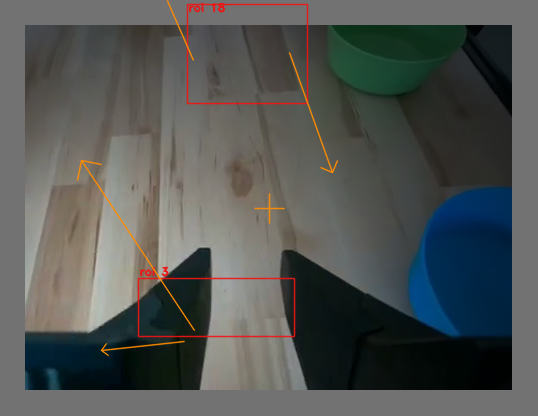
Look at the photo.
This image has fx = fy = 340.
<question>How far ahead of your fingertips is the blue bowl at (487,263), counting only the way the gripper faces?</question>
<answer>Estimated 10.3 cm.</answer>
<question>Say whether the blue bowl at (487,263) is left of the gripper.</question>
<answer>no</answer>
